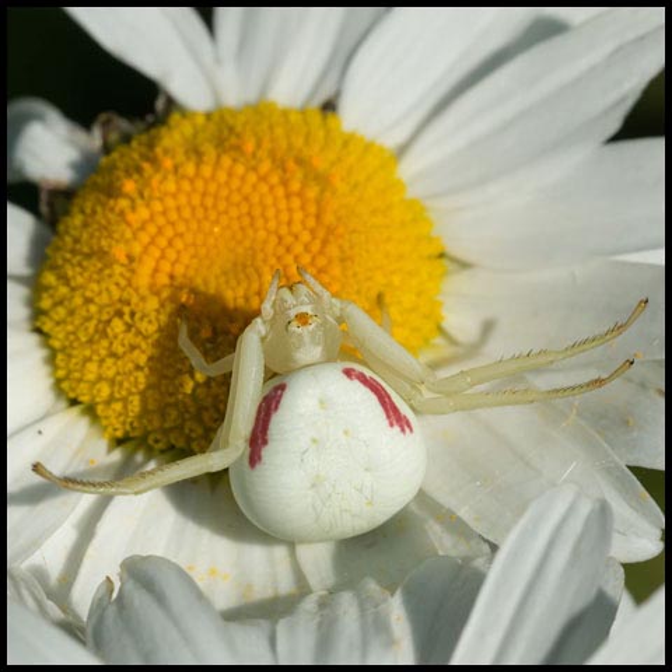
What is the distance between the camera and the white crab spider (inches)? Digits only. -> 3.4
How much is the distance from the daisy flower located at (360, 214) to the white crab spider located at (332, 416) (inches)? Digits only. -> 0.4
Between the yellow flower center located at (221, 258) and point (329, 506), how far is it (inches)? Digits only. -> 0.5
